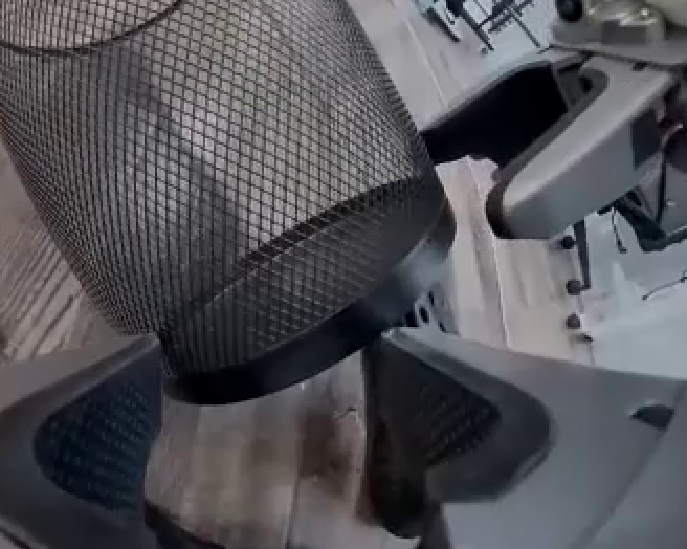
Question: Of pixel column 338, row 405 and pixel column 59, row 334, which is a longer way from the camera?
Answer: Pixel column 338, row 405

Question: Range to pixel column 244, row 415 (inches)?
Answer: About 9.7in

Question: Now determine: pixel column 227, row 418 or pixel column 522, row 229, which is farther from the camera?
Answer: Pixel column 227, row 418

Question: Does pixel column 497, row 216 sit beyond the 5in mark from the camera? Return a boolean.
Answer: False

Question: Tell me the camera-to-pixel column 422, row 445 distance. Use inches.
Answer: About 3.3in

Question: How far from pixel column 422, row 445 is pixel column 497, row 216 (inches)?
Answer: About 3.0in

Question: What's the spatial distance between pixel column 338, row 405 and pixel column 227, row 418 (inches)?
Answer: About 4.5in

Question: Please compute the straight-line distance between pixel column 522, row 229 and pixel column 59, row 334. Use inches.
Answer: About 10.1in

